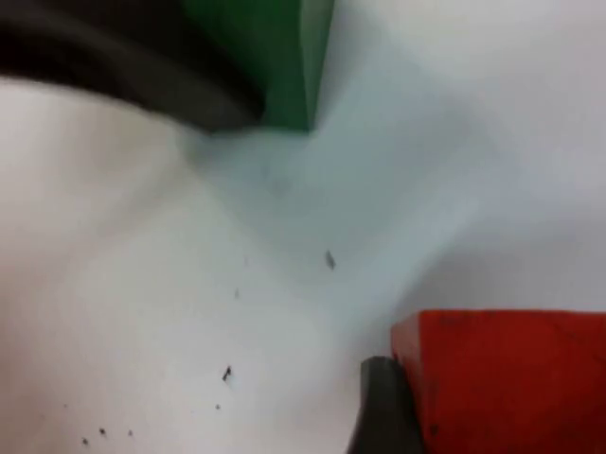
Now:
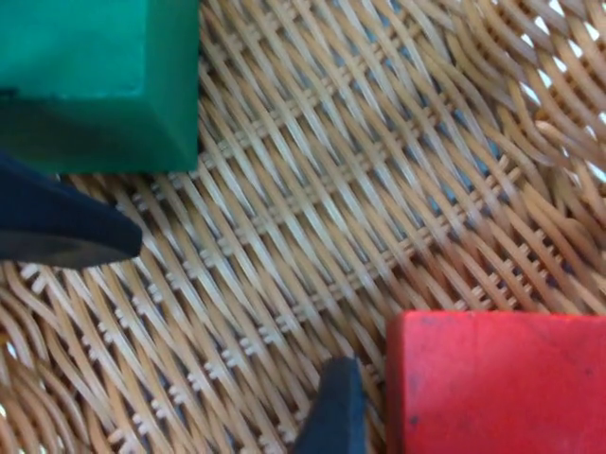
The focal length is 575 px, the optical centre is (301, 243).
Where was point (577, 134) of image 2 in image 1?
out of view
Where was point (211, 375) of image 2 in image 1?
out of view
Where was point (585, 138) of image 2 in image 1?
out of view
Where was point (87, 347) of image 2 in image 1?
out of view
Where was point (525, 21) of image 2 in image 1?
out of view
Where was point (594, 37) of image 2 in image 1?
out of view
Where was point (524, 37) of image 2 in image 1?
out of view
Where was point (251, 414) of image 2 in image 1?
out of view
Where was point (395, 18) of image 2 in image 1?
out of view
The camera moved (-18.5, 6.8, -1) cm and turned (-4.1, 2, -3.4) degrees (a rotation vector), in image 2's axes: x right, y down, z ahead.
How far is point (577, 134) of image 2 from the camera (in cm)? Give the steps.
Same point in image 1: out of view, so can't triangulate
Depth ≈ 14.0 cm
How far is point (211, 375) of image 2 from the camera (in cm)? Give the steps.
Same point in image 1: out of view, so can't triangulate
Depth ≈ 14.8 cm
